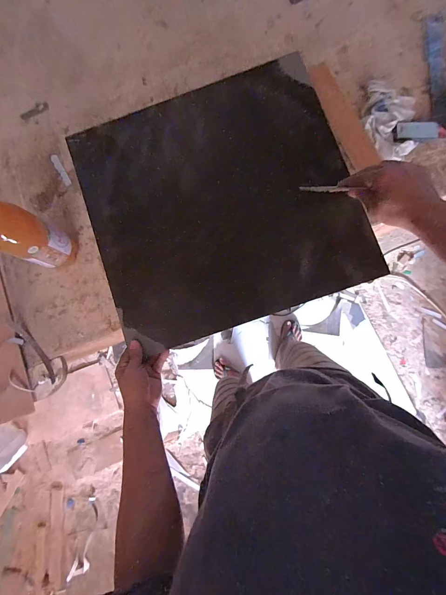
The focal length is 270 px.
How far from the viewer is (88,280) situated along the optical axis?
62.2cm

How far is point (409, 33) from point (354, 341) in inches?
41.99

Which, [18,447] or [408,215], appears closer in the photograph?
[408,215]

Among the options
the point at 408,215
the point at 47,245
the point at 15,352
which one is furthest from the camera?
the point at 15,352

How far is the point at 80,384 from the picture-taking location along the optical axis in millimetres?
1328

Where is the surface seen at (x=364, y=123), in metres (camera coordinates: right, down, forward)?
(0.303, -0.373, 0.580)

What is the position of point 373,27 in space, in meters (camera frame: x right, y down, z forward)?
(0.342, -0.613, 0.617)

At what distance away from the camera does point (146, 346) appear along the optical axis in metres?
0.550

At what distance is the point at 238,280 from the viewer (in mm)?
579

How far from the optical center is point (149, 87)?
0.648 m

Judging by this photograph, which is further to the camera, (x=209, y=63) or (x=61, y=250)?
(x=209, y=63)

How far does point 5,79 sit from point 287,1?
0.710 metres

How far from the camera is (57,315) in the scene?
0.615 metres

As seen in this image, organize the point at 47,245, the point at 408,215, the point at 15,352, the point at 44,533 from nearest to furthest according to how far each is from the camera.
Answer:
the point at 408,215 < the point at 47,245 < the point at 15,352 < the point at 44,533

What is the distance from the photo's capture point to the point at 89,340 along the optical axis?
61.3 cm

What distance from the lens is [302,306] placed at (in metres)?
1.338

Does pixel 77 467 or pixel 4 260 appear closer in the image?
pixel 4 260

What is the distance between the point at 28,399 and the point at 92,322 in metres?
0.208

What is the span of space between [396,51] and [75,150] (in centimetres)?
74.3

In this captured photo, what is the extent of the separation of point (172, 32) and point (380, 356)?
1400 millimetres

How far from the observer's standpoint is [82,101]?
656 millimetres

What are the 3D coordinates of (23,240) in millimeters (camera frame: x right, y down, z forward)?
(-356, -101, 483)

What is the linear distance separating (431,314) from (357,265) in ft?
3.482
